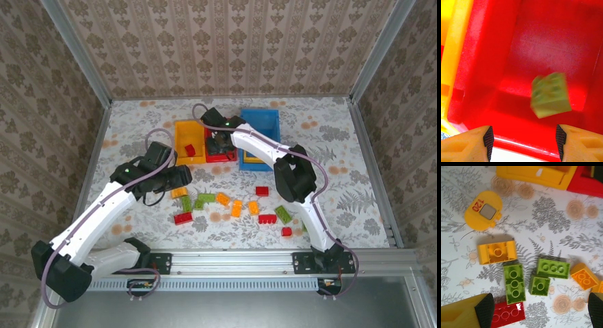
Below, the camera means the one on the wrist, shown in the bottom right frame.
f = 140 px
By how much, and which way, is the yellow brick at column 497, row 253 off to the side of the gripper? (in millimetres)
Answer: I'd say 68 millimetres left.
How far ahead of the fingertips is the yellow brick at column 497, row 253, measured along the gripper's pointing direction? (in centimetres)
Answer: 12.8 centimetres in the pointing direction.
